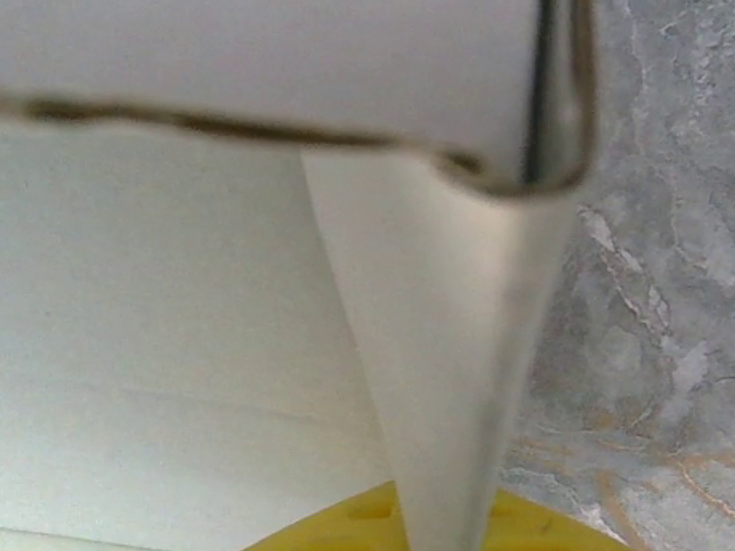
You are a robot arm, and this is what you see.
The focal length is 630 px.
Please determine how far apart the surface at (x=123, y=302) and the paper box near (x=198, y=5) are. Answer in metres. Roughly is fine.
Roughly 0.05 metres.
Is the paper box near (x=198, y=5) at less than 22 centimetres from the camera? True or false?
True.
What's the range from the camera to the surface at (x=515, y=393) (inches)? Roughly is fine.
Roughly 5 inches.
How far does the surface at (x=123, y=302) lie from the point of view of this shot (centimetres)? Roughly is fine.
Roughly 12 centimetres.
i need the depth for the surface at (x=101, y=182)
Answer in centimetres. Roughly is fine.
Roughly 11 centimetres.
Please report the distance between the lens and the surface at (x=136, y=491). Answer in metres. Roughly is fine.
Roughly 0.13 metres.
